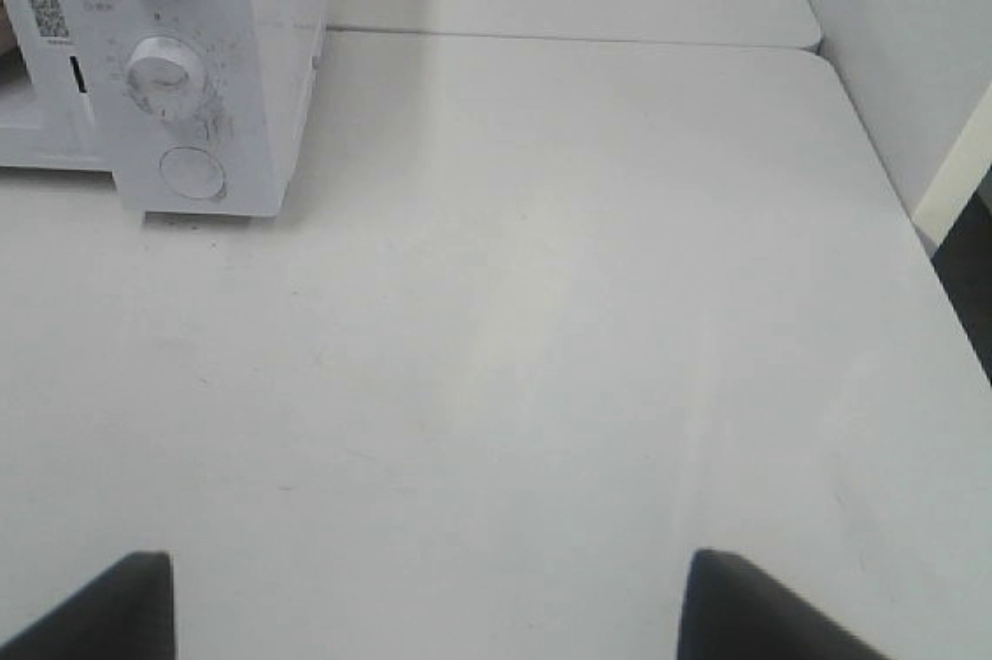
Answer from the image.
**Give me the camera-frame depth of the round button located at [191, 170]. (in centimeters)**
The depth is 49.1 centimeters.

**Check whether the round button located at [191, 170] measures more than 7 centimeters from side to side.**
Nope

